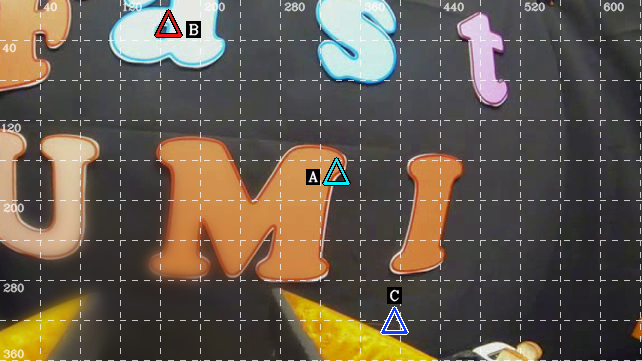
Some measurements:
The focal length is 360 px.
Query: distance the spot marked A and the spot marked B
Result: roughly 46.8 cm
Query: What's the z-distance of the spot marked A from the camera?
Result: roughly 70.5 cm
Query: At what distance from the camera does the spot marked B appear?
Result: roughly 58.8 cm
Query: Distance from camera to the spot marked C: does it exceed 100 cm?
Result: no
